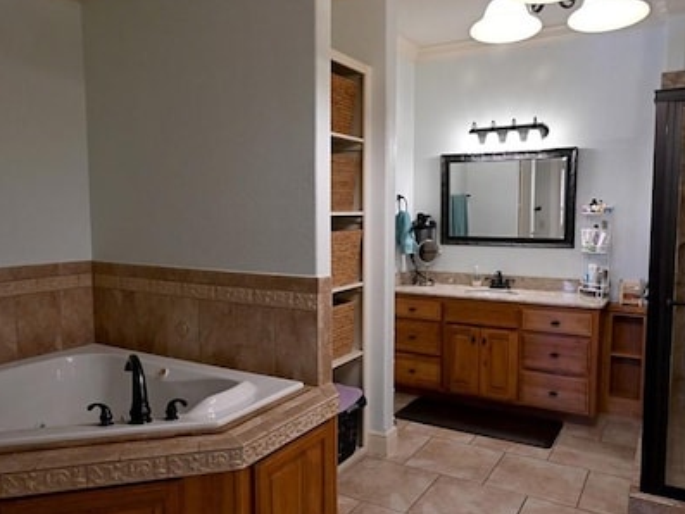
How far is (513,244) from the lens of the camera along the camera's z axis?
3.94m

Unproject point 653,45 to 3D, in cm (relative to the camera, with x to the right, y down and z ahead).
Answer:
(203, -138, 338)

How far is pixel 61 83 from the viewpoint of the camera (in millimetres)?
3136

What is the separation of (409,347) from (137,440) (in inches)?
88.4

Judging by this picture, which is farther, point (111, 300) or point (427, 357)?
point (427, 357)

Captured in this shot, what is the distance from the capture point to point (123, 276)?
3.14 metres

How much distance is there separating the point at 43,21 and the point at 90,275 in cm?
141

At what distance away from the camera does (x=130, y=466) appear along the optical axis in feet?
6.22

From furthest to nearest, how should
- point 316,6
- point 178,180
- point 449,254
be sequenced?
1. point 449,254
2. point 178,180
3. point 316,6

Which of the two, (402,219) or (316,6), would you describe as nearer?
(316,6)

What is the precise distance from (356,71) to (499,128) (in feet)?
4.90

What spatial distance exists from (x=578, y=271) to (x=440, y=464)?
67.8 inches

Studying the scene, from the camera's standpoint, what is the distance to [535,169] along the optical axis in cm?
382

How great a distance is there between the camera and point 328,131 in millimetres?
2487

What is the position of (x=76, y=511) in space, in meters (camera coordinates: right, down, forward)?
(-0.89, 0.86, 1.87)

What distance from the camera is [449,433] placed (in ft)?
11.1

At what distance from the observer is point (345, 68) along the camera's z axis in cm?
288

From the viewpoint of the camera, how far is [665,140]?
2.28 m

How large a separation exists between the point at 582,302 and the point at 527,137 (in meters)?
1.30

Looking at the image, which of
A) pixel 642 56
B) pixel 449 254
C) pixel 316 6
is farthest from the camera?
pixel 449 254

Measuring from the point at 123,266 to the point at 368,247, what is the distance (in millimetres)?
1394

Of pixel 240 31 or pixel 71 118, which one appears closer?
pixel 240 31

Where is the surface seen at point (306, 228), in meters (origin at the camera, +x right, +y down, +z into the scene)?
(-0.16, -0.13, 2.48)
